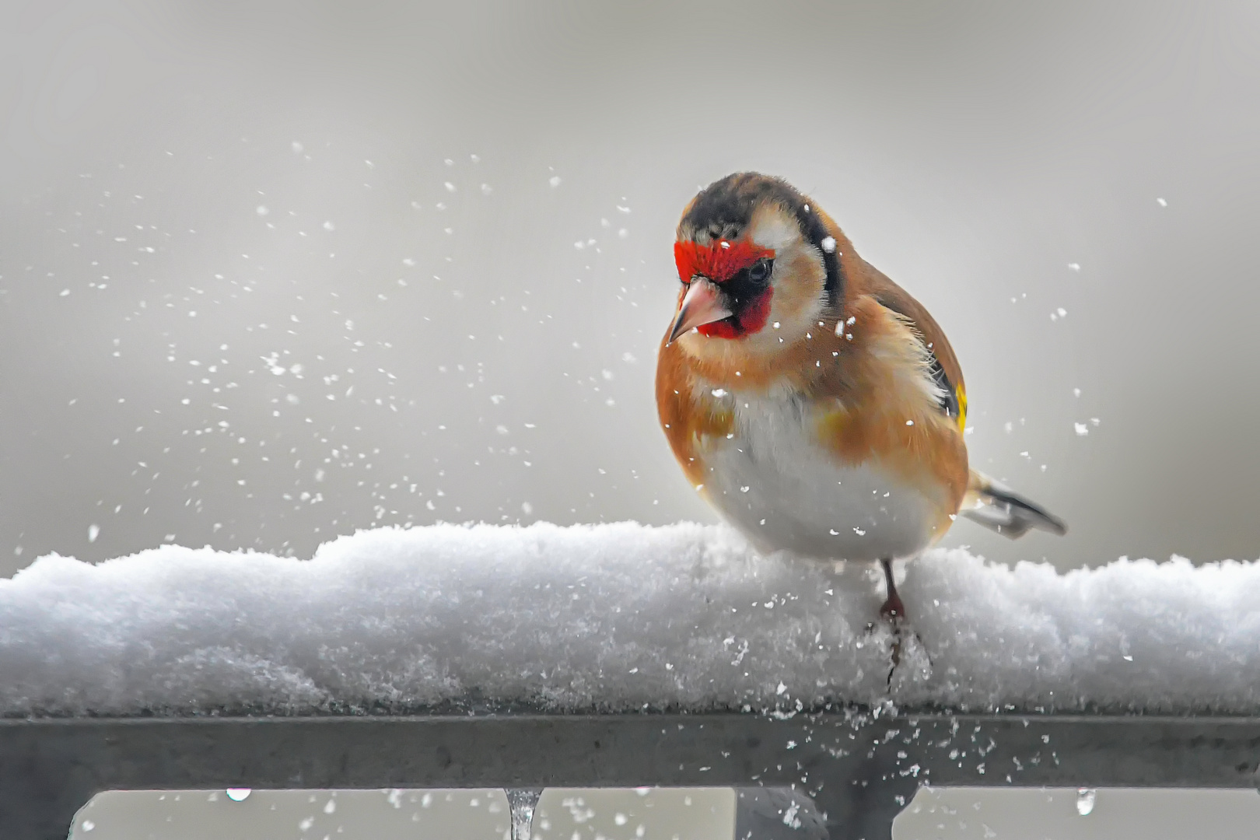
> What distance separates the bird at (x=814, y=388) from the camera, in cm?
27.5
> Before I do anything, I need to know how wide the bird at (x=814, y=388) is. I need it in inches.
2.0
